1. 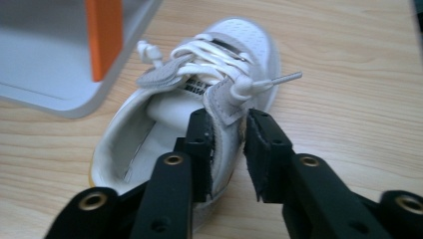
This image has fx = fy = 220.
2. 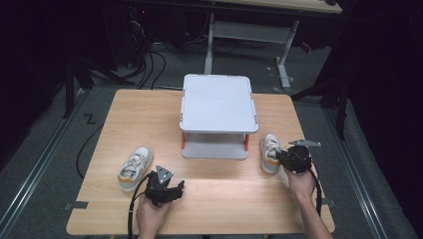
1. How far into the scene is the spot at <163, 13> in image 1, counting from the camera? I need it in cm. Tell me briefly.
Maybe 21.4 centimeters.
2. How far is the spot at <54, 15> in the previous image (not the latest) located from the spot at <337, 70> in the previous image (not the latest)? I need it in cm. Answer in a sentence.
My estimate is 26.1 centimeters.
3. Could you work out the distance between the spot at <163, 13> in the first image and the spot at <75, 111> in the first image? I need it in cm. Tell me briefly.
Best guess: 12.6 centimeters.
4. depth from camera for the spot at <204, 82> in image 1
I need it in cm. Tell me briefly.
Maybe 10.6 centimeters.
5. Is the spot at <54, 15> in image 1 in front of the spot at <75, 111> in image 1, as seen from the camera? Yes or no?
No
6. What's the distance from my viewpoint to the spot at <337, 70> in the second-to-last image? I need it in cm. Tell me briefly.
Looks like 18.0 centimeters.
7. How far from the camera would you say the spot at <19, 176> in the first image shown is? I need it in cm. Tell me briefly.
About 14.5 centimeters from the camera.
